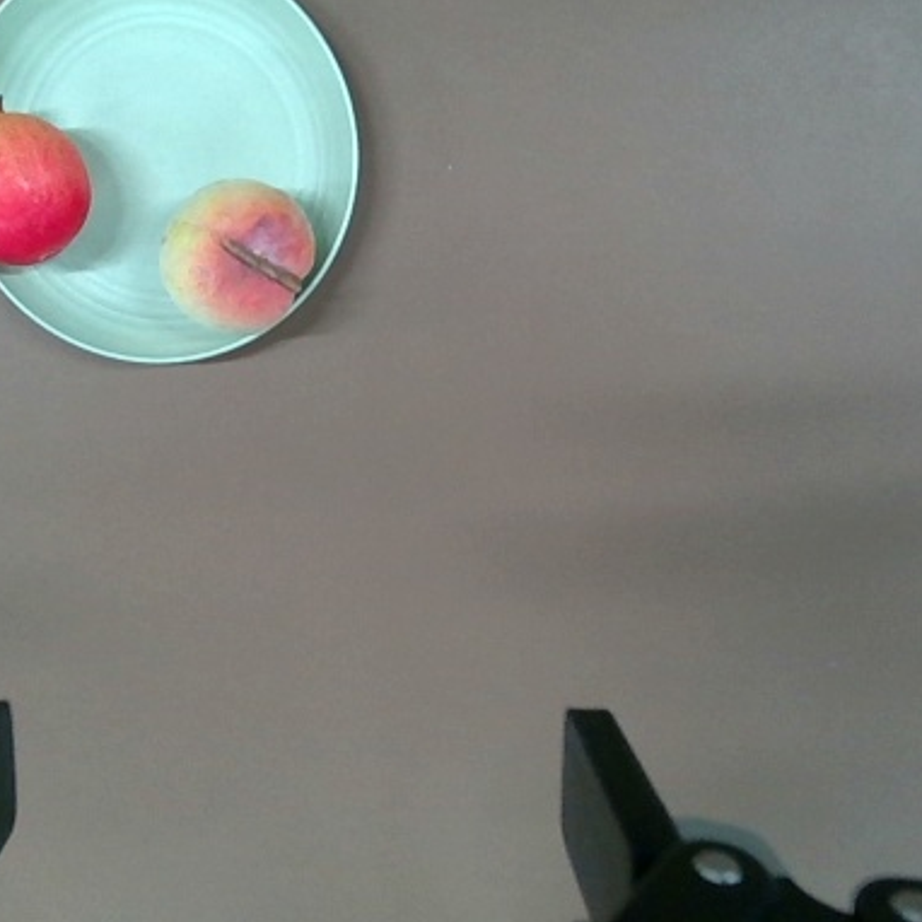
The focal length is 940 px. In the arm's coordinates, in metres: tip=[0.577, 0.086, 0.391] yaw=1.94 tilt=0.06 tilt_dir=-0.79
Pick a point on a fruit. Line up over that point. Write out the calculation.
Fruit: pixel (10, 191)
Spot straight below the gripper: (368, 395)
Gap right in the picture ≈ -0.177 m
Gap up in the picture ≈ 0.116 m
Picture right, in the arm's axes = (cos(yaw), sin(yaw)) = (cos(1.94), sin(1.94)) = (-0.361, 0.933)
Picture up, in the arm's axes = (-sin(yaw), cos(yaw)) = (-0.933, -0.361)
Move = gap right · picture right + gap up · picture up = -0.177 · (-0.361, 0.933) + 0.116 · (-0.933, -0.361) = (-0.044, -0.207) m
New position = tip + move = (0.577, 0.086) + (-0.044, -0.207) = (0.533, -0.121) m
Distance to move = √((-0.044)² + (-0.207)²) = 0.212 m
Lined up before the move (within 0.02 m)? 0.212 ≥ 0.02, so no
